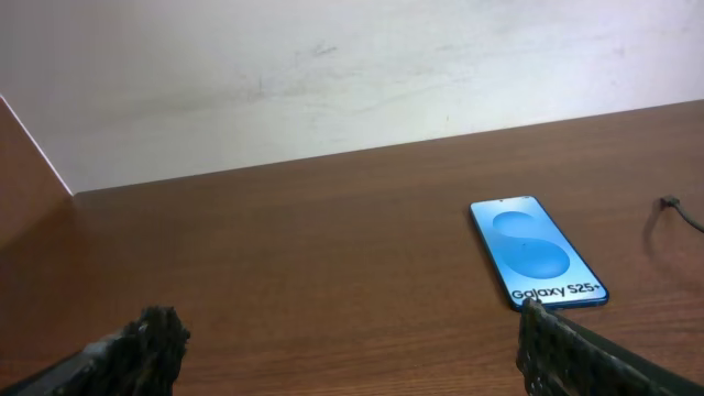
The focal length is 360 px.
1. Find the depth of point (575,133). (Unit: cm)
54.6 cm.
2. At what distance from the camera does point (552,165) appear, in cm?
47.8 cm.
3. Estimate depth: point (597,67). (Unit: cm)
55.2 cm.
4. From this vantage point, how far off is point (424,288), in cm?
32.8 cm.
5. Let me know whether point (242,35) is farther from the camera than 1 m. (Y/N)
N.
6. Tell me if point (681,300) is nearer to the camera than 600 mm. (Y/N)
Y.
